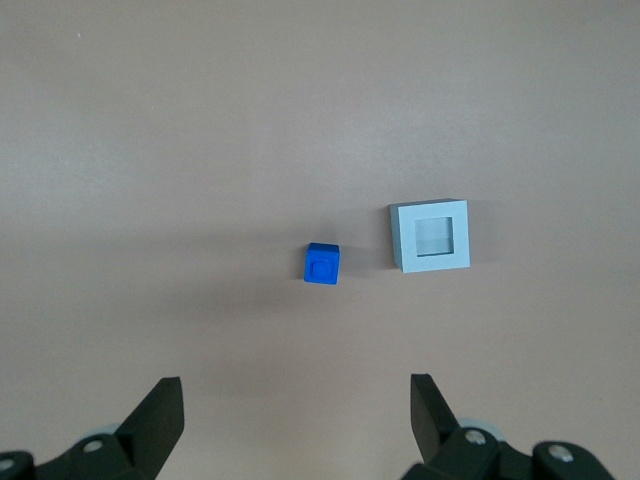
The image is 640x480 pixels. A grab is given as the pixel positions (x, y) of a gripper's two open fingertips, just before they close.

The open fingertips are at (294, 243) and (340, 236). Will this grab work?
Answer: No

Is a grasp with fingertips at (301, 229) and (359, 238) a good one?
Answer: No

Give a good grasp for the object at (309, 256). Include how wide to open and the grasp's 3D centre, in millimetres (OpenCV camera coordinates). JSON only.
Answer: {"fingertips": [[299, 261], [345, 265]], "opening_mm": 67, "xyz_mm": [-3, 34, 564]}

